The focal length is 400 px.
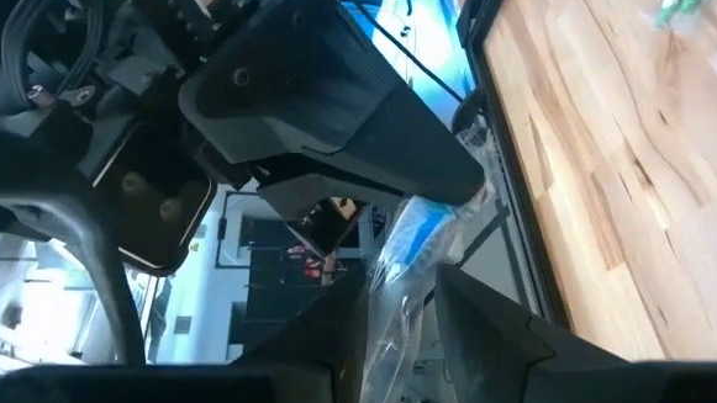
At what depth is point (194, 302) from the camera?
3378 mm

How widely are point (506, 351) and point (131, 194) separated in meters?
0.125

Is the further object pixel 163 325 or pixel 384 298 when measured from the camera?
pixel 163 325

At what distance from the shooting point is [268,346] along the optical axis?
0.204 feet

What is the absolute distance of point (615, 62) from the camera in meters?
0.354

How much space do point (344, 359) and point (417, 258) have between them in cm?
4.4

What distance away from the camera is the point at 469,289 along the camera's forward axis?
8.7cm

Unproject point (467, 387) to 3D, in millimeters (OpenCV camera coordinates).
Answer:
(22, 38, 81)

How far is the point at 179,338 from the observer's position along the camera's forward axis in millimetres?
3268

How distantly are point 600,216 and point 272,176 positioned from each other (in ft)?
1.089

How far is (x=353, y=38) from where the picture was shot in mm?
119

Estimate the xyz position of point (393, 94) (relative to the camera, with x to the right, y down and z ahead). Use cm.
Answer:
(1.0, -3.0, 11.1)

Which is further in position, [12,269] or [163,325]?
[163,325]

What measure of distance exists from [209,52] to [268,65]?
2.1 centimetres

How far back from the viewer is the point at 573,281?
392 mm

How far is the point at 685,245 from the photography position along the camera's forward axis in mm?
277

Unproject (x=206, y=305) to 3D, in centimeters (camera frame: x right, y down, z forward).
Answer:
(-127.8, 87.5, 336.9)

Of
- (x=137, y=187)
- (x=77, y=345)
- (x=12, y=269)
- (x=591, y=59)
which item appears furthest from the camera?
(x=77, y=345)

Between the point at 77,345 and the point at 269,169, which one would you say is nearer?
the point at 269,169

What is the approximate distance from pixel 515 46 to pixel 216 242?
11.340 feet

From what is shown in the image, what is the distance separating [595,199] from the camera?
1.213 ft

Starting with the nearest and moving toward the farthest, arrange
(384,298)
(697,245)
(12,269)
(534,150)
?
(384,298) < (697,245) < (534,150) < (12,269)

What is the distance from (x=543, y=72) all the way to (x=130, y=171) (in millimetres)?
464
